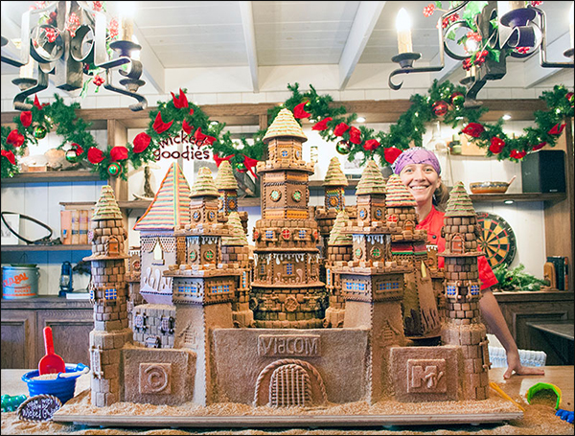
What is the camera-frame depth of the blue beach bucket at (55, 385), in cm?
238.5
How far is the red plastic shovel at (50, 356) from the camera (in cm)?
252.9
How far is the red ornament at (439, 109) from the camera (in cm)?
493.4
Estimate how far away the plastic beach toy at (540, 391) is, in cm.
236.9
